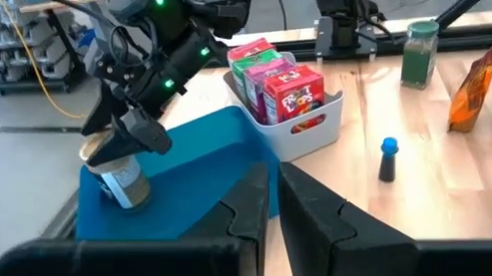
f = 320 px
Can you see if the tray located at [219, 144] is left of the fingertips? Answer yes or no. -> yes
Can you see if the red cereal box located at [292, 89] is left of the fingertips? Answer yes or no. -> no
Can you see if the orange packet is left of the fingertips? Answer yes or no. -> no
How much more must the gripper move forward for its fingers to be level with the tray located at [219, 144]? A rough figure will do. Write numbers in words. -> forty centimetres
